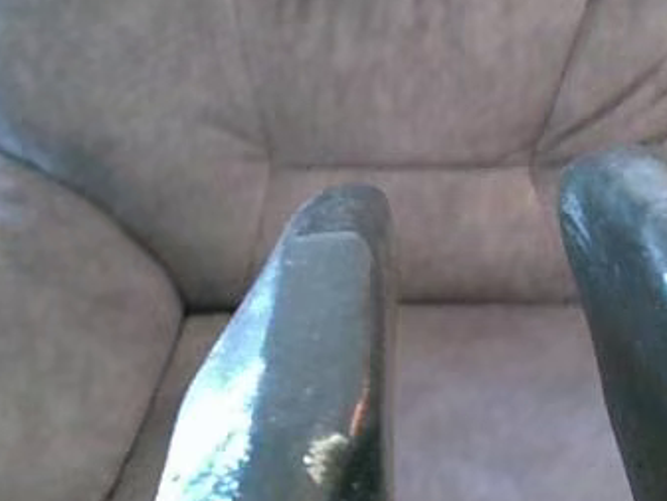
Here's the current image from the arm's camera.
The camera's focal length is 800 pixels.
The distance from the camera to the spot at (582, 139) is 680 millimeters.
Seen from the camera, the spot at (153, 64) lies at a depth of 648 millimeters.
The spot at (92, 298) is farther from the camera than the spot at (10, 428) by 128 millimeters.
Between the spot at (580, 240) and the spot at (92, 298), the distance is 561 millimeters.
